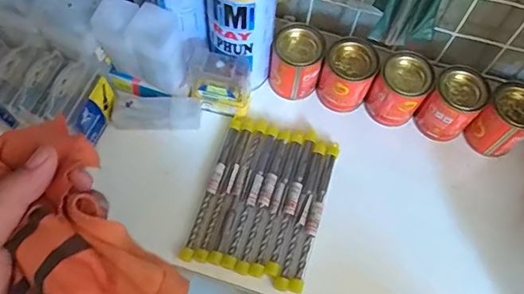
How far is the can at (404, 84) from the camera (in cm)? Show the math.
Endpoints: (422, 55), (375, 120)
Actual span ~ 8.8 cm
Span in the image = sqrt((422 - 375)**2 + (120 - 55)**2) = 80 px
Focal length ~ 460 px
Distance from the camera = focal length * actual span / span in the image = 460 * 8.8 / 80 = 50.6 cm
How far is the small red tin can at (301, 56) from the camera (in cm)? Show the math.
Endpoints: (297, 22), (297, 100)
Actual span ~ 8.5 cm
Span in the image = 100 - 22 = 78 px
Distance from the camera = focal length * actual span / span in the image = 460 * 8.5 / 78 = 50.1 cm
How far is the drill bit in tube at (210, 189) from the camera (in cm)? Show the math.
Endpoints: (240, 117), (183, 260)
Actual span ~ 15.7 cm
Span in the image = sqrt((240 - 183)**2 + (260 - 117)**2) = 154 px
Distance from the camera = focal length * actual span / span in the image = 460 * 15.7 / 154 = 46.9 cm
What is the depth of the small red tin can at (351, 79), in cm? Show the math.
Endpoints: (362, 39), (329, 109)
Actual span ~ 8.4 cm
Span in the image = sqrt((362 - 329)**2 + (109 - 39)**2) = 77 px
Distance from the camera = focal length * actual span / span in the image = 460 * 8.4 / 77 = 50.2 cm
